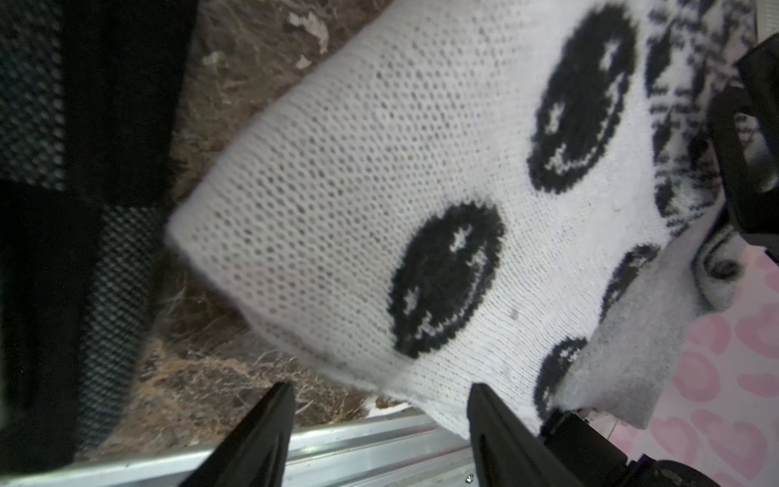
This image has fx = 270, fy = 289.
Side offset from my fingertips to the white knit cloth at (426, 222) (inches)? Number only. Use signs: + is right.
+0.6

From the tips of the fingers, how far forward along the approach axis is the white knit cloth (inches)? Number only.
1.0

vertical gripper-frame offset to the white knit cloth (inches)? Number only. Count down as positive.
-2.0

